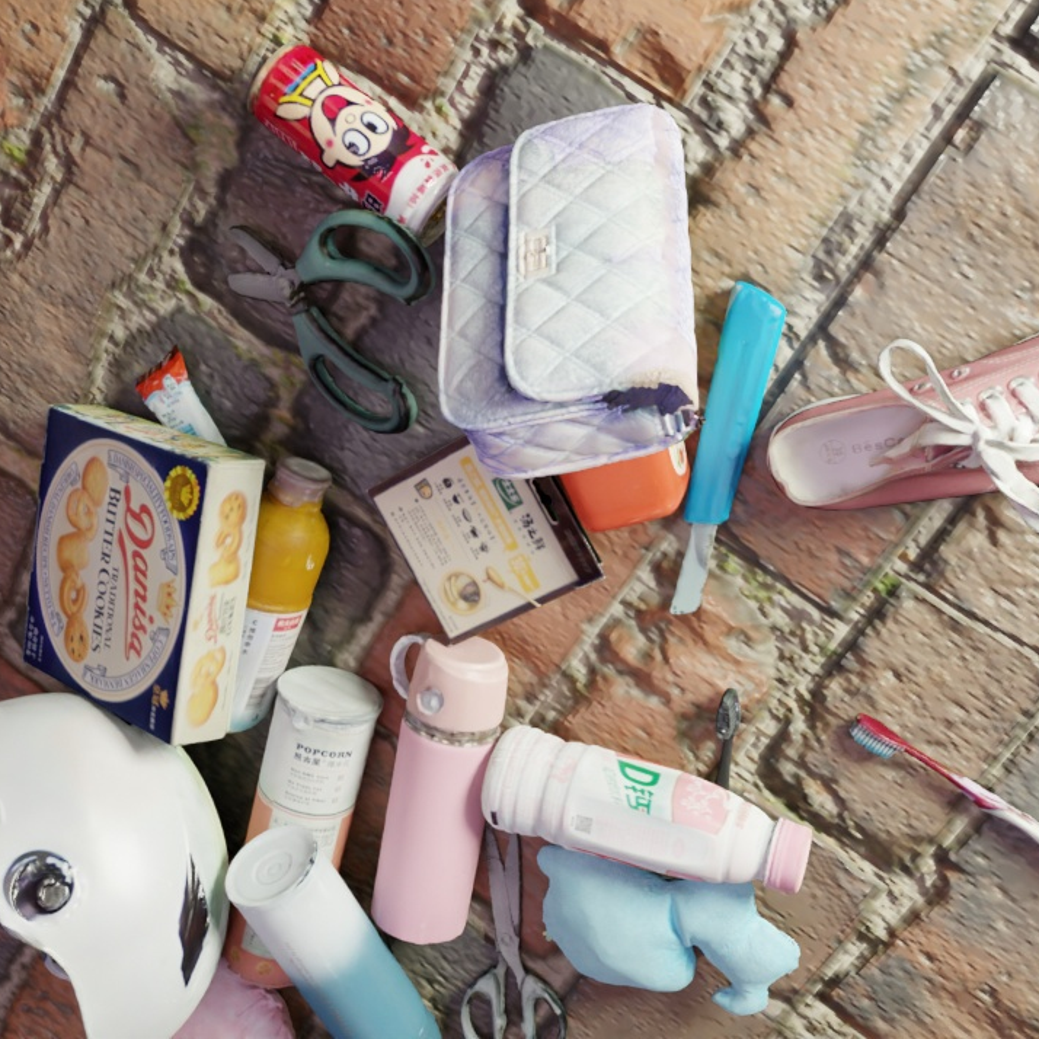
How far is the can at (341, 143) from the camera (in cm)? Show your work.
Opposite edges: (257, 71), (440, 220)
Physical span parallel to the image plane ≈ 14.0 cm
Span in pixels = √((440 - 257)² + (220 - 71)²) = 236 px
Focal length ≈ 1340 px
Distance from the camera = focal length · physical span / span in pixels = 1340 · 14.0 / 236 = 79.5 cm
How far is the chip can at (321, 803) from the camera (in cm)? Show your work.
Opposite edges: (336, 668), (256, 985)
Physical span parallel to the image plane ≈ 22.1 cm
Span in pixels = √((336 - 256)² + (985 - 668)²) = 327 px
Distance from the camera = focal length · physical span / span in pixels = 1340 · 22.1 / 327 = 90.6 cm
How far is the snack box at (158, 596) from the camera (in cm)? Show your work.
Opposite edges: (158, 424), (119, 718)
Physical span parallel to the image plane ≈ 19.1 cm
Span in pixels = √((158 - 119)² + (718 - 424)²) = 297 px
Distance from the camera = focal length · physical span / span in pixels = 1340 · 19.1 / 297 = 86.2 cm
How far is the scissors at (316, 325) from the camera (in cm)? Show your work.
Opposite edges: (365, 209), (366, 429)
Physical span parallel to the image plane ≈ 13.6 cm
Span in pixels = √((366 - 365)² + (429 - 209)²) = 220 px
Distance from the camera = focal length · physical span / span in pixels = 1340 · 13.6 / 220 = 82.8 cm
